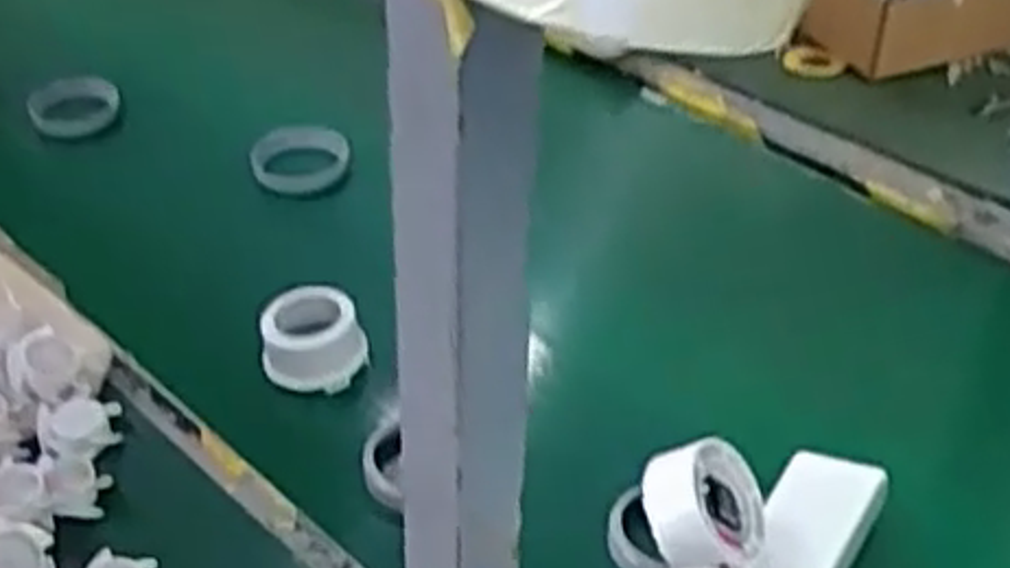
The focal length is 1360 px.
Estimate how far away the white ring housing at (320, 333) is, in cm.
68.7
